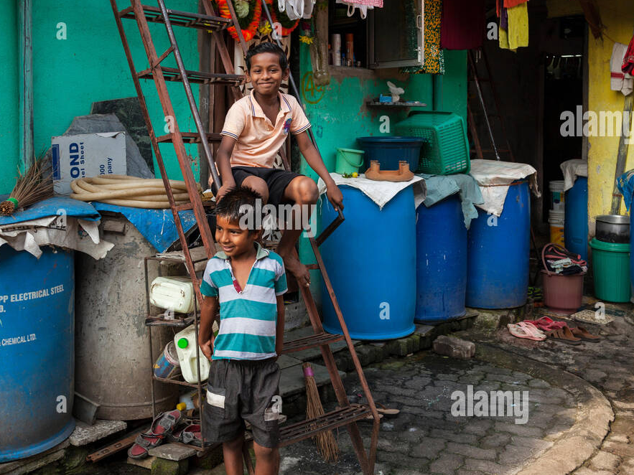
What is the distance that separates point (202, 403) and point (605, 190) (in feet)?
22.9

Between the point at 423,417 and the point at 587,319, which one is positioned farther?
the point at 587,319

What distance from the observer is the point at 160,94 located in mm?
4413

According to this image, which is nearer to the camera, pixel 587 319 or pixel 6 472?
pixel 6 472

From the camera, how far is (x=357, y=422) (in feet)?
17.9

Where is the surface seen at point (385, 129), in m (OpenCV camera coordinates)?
(0.73, -1.14, 8.20)

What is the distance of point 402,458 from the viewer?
483 cm

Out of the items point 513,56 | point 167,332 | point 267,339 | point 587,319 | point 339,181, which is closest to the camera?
point 267,339

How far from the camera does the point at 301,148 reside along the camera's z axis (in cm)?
475

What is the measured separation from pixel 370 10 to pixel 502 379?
4.10m

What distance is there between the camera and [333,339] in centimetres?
447

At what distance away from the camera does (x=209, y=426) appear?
3603mm

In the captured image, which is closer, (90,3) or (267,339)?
(267,339)

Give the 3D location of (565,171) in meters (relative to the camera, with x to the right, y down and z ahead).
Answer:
(3.16, -0.84, 10.01)

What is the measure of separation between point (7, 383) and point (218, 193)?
165 centimetres

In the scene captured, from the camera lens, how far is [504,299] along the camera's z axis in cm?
809

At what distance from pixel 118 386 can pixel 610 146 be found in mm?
7056

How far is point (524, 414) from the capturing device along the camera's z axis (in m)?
5.62

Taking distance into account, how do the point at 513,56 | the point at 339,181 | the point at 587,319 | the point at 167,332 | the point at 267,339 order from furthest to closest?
the point at 513,56 > the point at 587,319 > the point at 339,181 > the point at 167,332 > the point at 267,339

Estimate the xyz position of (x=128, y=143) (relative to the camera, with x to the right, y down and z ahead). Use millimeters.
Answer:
(-1366, -686, 5537)

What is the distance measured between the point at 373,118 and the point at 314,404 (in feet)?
13.4

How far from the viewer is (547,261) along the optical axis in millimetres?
8780

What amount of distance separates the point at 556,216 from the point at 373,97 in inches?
142
